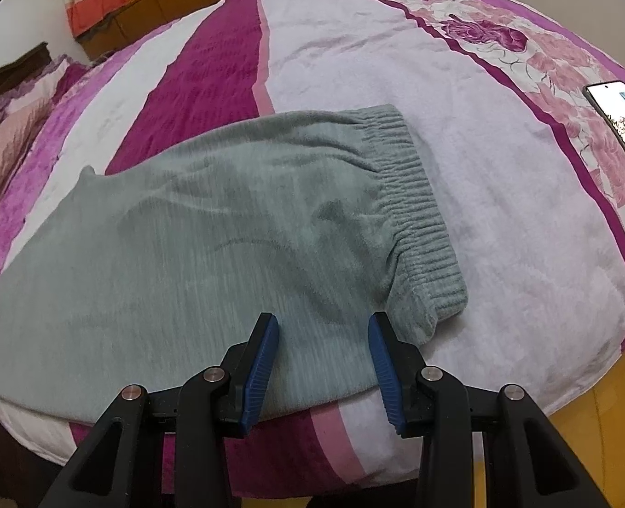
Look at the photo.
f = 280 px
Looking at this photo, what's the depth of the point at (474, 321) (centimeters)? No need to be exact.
10 centimeters
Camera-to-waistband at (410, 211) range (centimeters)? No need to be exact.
12 centimeters
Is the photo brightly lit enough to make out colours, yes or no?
Yes
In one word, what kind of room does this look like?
Bedroom
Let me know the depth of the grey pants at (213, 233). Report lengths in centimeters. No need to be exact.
14 centimeters
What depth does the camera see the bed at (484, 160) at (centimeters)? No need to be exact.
13 centimeters
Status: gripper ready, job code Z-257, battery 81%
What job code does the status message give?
Z-257
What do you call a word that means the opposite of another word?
An antonym
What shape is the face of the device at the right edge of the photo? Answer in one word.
Rectangular
